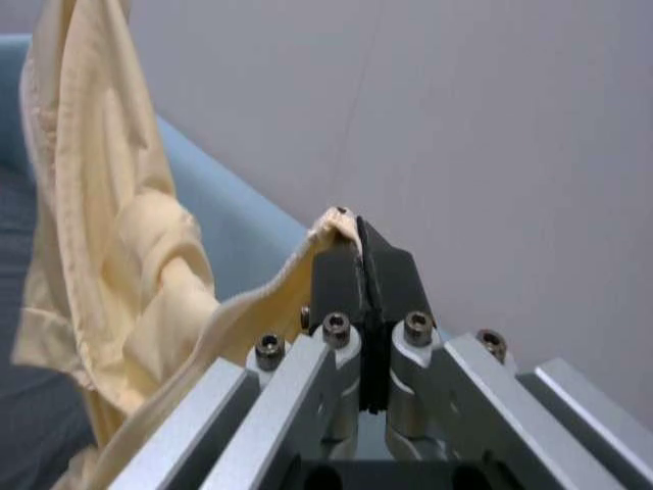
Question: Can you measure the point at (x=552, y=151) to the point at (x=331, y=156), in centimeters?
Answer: 42.3 centimeters

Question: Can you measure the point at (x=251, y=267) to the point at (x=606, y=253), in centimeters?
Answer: 63.0 centimeters

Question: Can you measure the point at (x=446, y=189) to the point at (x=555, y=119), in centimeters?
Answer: 18.8 centimeters

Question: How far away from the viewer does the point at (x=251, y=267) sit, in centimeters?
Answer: 71.4 centimeters

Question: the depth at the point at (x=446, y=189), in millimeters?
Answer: 636 millimeters

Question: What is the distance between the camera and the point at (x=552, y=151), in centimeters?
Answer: 54.2 centimeters

